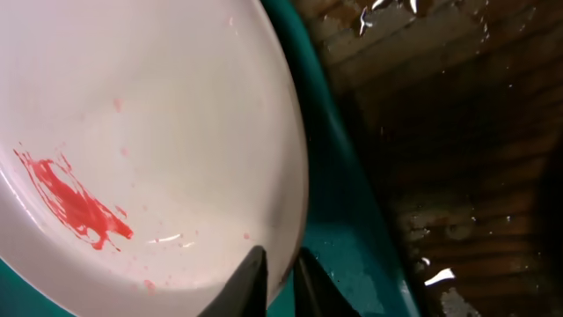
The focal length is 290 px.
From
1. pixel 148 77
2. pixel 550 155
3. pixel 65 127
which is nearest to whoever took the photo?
pixel 550 155

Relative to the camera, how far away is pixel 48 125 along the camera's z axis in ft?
0.454

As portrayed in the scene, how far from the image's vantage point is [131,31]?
10.8 centimetres

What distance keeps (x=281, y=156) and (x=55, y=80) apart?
111 mm

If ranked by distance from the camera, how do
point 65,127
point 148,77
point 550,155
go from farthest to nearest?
1. point 65,127
2. point 148,77
3. point 550,155

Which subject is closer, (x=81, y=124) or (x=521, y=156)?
(x=521, y=156)

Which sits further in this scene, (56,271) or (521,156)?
(56,271)

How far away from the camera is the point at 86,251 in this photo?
15.2cm

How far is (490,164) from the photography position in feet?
0.286

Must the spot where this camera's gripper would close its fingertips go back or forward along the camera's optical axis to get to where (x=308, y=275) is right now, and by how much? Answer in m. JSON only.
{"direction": "back", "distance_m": 0.024}

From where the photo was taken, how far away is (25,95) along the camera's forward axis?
0.137m

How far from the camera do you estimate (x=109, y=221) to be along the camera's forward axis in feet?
0.465

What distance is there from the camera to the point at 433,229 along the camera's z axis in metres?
0.098

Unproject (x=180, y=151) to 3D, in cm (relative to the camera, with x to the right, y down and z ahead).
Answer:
(-4.1, -0.2, 11.8)

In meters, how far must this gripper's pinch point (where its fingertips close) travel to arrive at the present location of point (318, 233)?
0.024

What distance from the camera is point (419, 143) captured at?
9.3cm

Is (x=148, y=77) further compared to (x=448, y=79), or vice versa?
(x=148, y=77)

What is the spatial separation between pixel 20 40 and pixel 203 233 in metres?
0.120

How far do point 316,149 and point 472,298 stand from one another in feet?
0.248

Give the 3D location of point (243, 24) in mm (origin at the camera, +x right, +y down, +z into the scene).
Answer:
(-12, -44, 94)

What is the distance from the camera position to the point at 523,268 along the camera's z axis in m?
0.091

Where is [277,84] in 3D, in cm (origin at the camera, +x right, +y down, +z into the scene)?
(0.0, -2.4, 9.6)

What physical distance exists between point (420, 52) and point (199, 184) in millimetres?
94

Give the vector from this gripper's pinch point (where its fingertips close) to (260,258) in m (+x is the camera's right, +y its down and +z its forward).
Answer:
(-0.005, -0.006, -0.013)

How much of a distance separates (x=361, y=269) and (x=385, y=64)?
75mm

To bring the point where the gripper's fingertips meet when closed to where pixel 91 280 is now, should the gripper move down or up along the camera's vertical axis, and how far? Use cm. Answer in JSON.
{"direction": "down", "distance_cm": 3.0}

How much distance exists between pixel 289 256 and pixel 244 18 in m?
0.085
